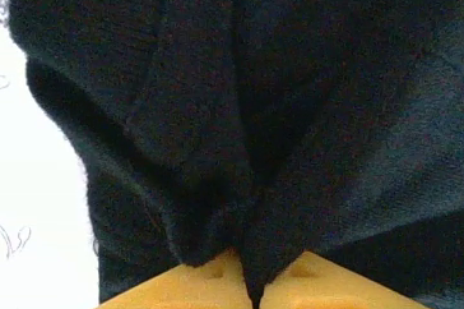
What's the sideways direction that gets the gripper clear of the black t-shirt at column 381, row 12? left
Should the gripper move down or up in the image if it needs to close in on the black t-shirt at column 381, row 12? up
